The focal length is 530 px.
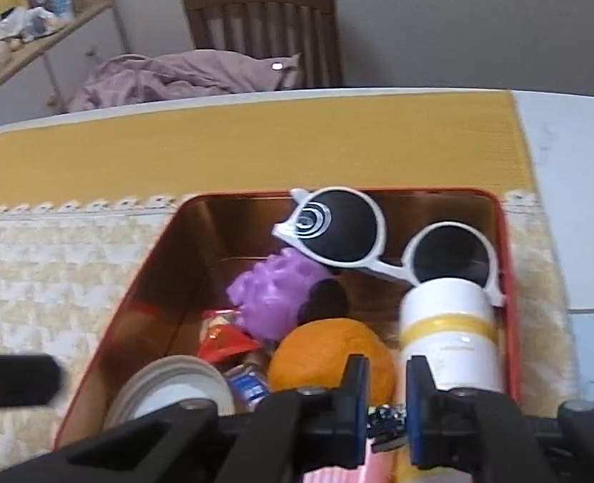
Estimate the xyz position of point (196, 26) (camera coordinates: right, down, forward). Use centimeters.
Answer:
(-25.8, -51.2, 120.2)

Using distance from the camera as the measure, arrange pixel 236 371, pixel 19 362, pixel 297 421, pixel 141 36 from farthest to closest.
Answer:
pixel 141 36 → pixel 236 371 → pixel 19 362 → pixel 297 421

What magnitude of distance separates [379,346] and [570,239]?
0.178 m

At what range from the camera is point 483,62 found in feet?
3.692

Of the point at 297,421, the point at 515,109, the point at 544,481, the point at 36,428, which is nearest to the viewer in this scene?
the point at 544,481

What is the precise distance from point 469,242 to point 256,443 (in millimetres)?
215

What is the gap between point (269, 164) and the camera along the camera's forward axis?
445 millimetres

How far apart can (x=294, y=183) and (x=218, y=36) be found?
0.949m

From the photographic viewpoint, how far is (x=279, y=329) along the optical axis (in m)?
0.254

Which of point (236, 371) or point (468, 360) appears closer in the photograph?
point (468, 360)

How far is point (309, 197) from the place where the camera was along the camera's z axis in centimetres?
28.4

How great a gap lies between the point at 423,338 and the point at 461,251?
70 millimetres

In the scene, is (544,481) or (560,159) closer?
(544,481)

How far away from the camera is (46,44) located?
39.46 inches

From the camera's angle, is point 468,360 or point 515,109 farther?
point 515,109

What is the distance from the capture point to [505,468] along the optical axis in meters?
0.065

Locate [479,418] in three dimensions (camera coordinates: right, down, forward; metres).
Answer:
(0.031, 0.031, 0.084)

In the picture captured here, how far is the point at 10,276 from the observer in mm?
408

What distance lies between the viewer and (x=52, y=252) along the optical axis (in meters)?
0.418

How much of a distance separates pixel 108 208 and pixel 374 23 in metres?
0.891

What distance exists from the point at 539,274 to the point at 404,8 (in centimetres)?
96.9

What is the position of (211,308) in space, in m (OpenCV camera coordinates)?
(-0.053, 0.040, 0.325)

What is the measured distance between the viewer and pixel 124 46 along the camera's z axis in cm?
127.6
